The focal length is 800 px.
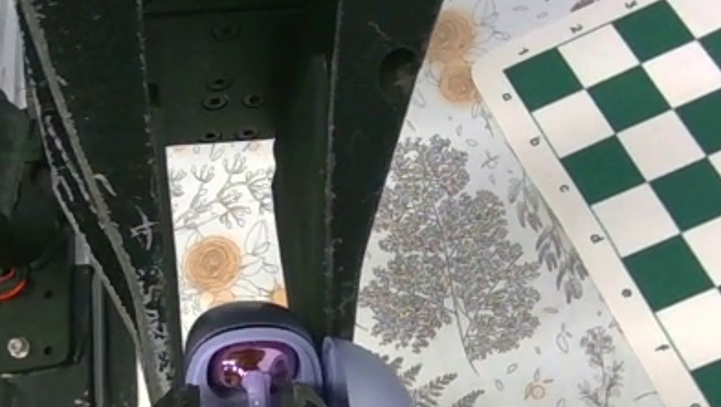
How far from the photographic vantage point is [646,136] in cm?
52.1

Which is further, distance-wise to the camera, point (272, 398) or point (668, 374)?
point (668, 374)

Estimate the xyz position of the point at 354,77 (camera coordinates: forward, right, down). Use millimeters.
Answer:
(149, -2, -22)

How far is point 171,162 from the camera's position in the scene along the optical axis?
1.831 ft

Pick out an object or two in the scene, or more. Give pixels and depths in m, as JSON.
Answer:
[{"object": "pale purple earbud", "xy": [261, 393], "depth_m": 0.149}]

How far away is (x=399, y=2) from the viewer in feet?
0.47

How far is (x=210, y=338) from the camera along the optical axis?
148 millimetres

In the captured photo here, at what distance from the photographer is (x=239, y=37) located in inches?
6.51

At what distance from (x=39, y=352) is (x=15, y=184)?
4.76 inches

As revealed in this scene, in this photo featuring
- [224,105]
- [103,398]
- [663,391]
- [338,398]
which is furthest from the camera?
[103,398]

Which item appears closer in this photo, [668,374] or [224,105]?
[224,105]

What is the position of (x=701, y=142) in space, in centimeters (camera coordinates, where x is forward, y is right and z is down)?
(51.6, 20.1, -3.4)

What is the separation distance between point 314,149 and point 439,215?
14.19 inches

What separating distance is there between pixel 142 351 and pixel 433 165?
1.276ft

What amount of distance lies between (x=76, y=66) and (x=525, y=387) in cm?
38.4

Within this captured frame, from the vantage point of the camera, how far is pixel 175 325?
153mm

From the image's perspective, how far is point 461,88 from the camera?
55.4cm

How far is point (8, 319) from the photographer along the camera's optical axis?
0.51 meters
